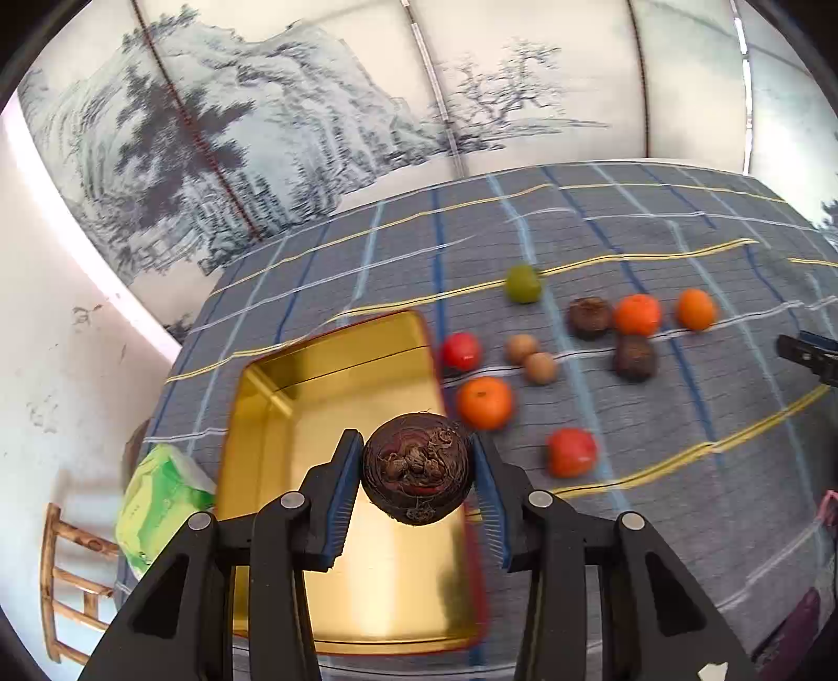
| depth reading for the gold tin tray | 17.0 cm. |
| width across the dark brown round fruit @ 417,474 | 3.8 cm. |
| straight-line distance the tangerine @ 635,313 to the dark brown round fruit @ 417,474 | 22.1 cm. |
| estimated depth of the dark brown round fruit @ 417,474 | 9.8 cm. |
